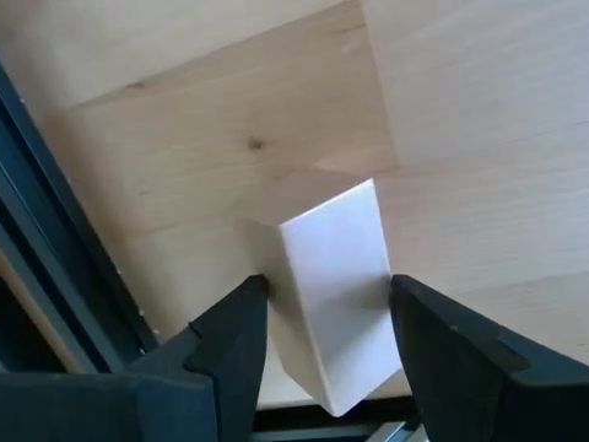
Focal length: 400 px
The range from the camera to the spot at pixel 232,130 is 5.0 in.
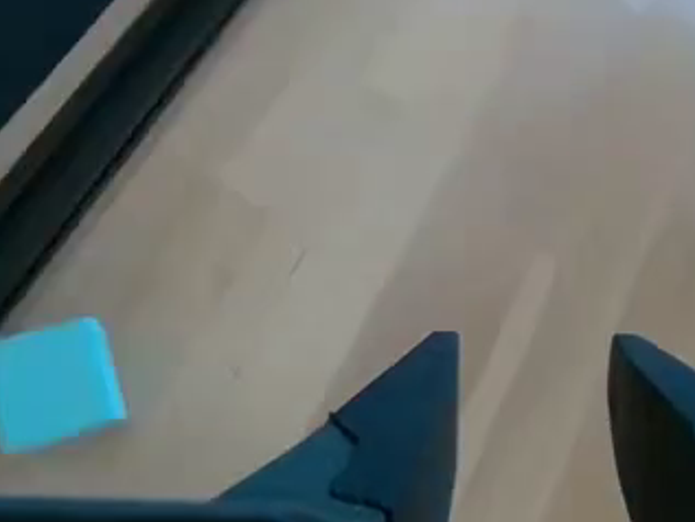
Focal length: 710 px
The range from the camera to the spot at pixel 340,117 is 11.1 in.
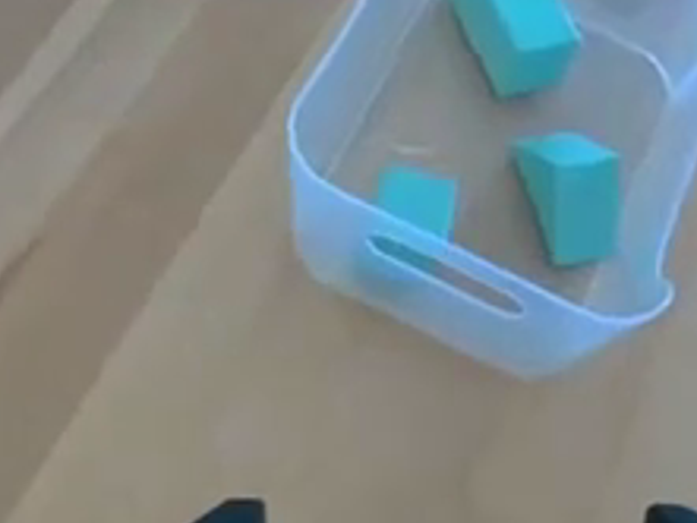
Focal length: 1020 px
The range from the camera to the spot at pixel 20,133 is 16.2 in.
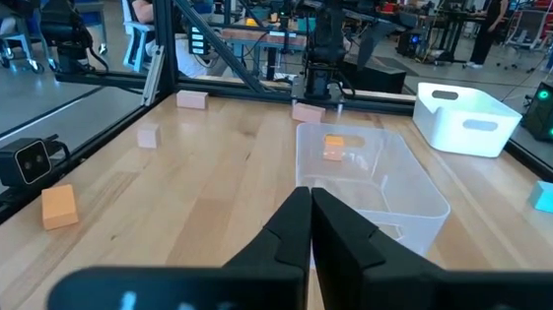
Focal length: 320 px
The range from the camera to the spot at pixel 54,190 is 14.4 in.
